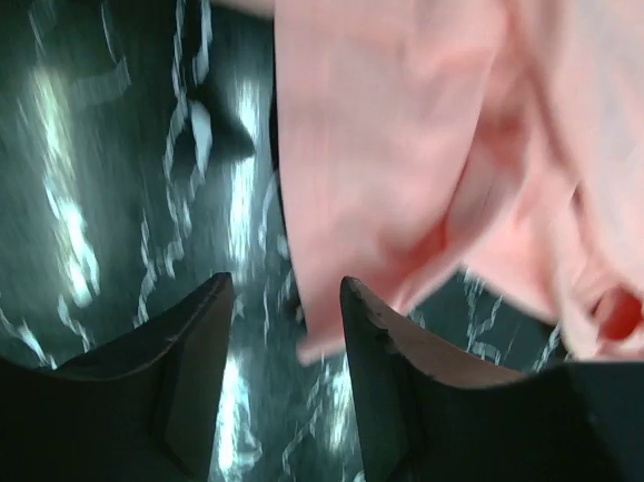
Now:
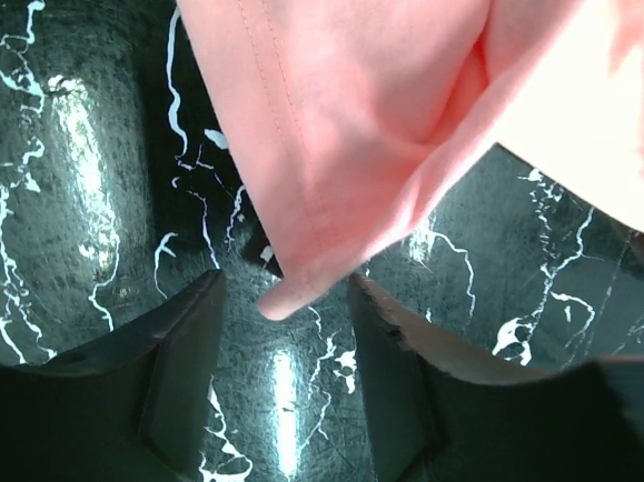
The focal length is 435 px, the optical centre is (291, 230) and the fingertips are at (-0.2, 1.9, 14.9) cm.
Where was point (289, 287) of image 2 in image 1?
[319, 344]
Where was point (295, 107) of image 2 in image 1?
[334, 234]
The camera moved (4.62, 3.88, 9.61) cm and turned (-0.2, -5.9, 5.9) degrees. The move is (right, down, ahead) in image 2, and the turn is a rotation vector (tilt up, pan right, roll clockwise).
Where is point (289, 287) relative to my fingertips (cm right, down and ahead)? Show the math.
Match in image 1: (319, 344)
Lens distortion: small
Without the rotation = (319, 344) rotated by (0.2, 5.9, -5.9) degrees = (376, 338)
Shift in x = 376 - 289 = 87 px
Pixels from centre = 376 - 291 = 85 px
Depth = (focal length × move right - pixels from centre × move ahead) / shift = (435 × 4.62 - 85 × 9.61) / 87 = (2009.7 - 816.85) / 87 = 1192.85 / 87 = 13.7 cm
Right of the camera = (x - centre x) × depth / focal length = (289 - 291) × 13.7 / 435 = -0.1 cm
Down from the camera = (y - centre y) × depth / focal length = (287 - 230) × 13.7 / 435 = 1.8 cm
From the fingertips = (right, down, depth) - fingertips = (-0.1, 1.8, 13.7) - (-0.2, 1.9, 14.9) = (0.1, -0.1, -1.2) cm
Is that point where the fingertips would close? maybe
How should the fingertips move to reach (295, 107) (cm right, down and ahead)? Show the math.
Match in image 1: (334, 234)
Lens distortion: small
Without the rotation = (334, 234) rotated by (0.2, 5.9, -5.9) degrees = (380, 226)
Shift in y = 226 - 107 = 119 px
Pixels from centre = 226 - 230 = -4 px
Depth = (focal length × move down - pixels from centre × move ahead) / shift = (435 × 3.88 - (-4) × 9.61) / 119 = (1687.8 - (-38.44)) / 119 = 1726.24 / 119 = 14.5 cm
Right of the camera = (x - centre x) × depth / focal length = (295 - 291) × 14.5 / 435 = 0.1 cm
Down from the camera = (y - centre y) × depth / focal length = (107 - 230) × 14.5 / 435 = -4.1 cm
From the fingertips = (right, down, depth) - fingertips = (0.1, -4.1, 14.5) - (-0.2, 1.9, 14.9) = (0.3, -6.0, -0.4) cm
Is that point where the fingertips would close? no
